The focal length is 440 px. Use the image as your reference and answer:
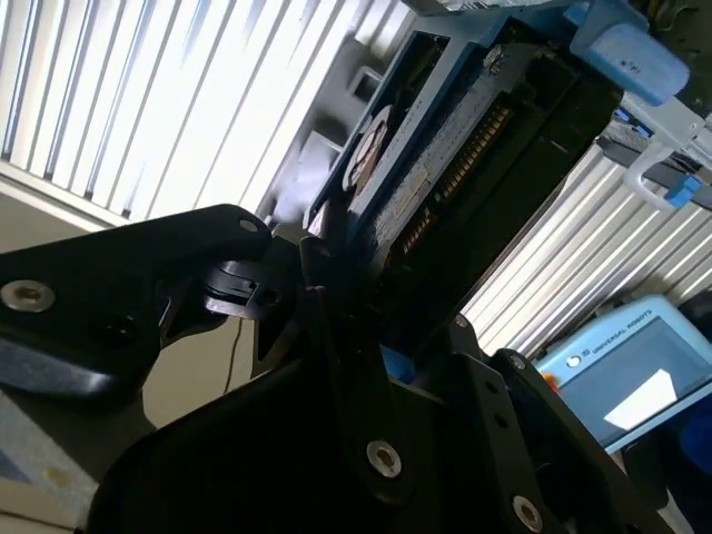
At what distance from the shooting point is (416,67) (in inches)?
6.55

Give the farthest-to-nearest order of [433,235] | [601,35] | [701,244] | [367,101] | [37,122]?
[701,244] > [37,122] > [367,101] > [433,235] > [601,35]

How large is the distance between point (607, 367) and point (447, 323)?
20.89 inches

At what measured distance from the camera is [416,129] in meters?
0.127

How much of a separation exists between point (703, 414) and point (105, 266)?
1056mm

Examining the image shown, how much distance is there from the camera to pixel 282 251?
0.388ft

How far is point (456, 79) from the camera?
12.0cm

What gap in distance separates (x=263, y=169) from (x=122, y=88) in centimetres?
14.7

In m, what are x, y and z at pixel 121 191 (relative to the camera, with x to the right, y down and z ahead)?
(-0.245, -0.077, 0.462)

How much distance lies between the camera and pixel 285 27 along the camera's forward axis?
0.382 m

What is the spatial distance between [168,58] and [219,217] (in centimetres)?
36.2

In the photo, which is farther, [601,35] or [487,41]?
[487,41]

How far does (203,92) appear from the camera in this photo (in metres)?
0.410

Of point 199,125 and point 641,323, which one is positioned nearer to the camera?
point 199,125

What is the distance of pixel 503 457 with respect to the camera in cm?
7.7

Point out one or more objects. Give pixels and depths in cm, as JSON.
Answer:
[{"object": "disk", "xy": [445, 146], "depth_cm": 10.9}]

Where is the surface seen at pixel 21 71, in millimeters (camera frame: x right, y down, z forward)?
(-305, -177, 400)

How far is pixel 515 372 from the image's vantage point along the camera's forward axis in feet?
0.374
